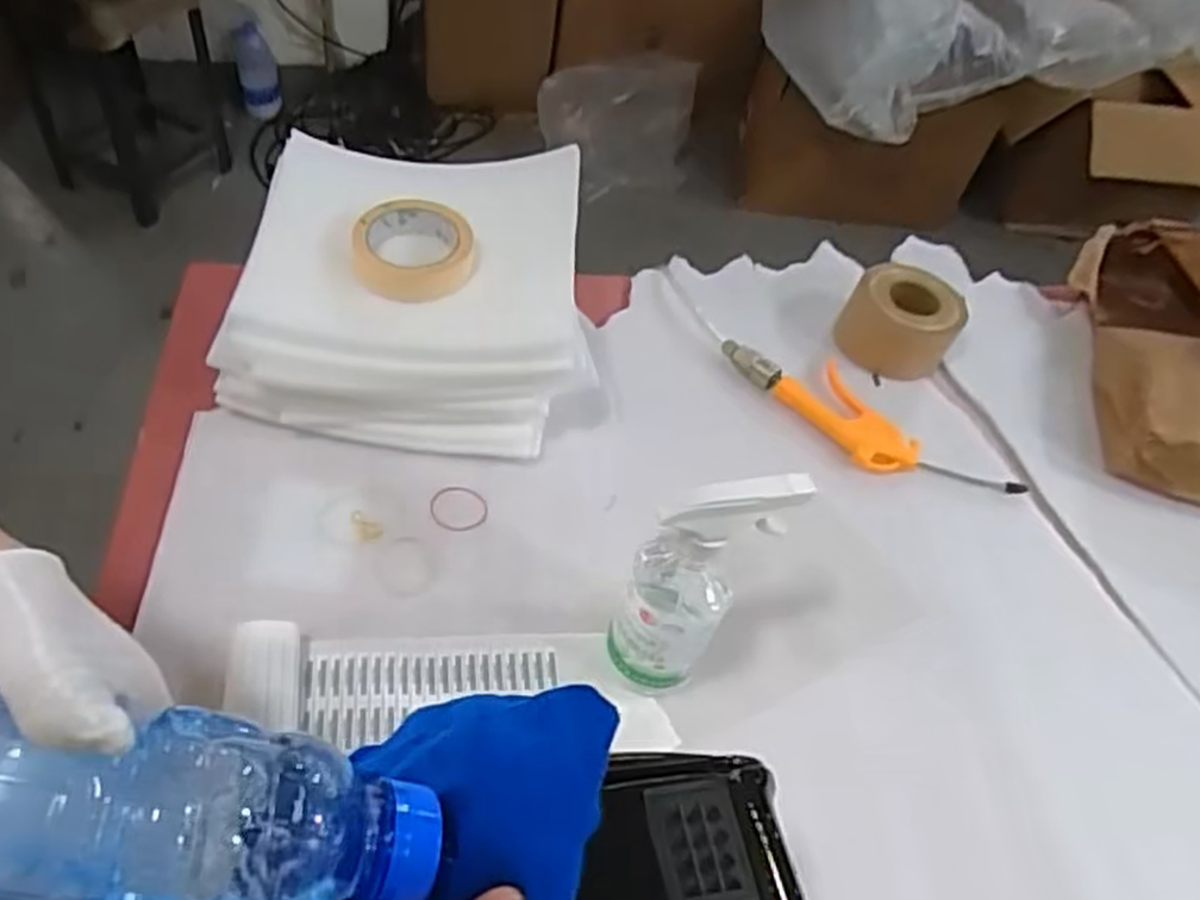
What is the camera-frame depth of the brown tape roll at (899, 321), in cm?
89.1
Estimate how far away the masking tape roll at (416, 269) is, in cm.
76.9
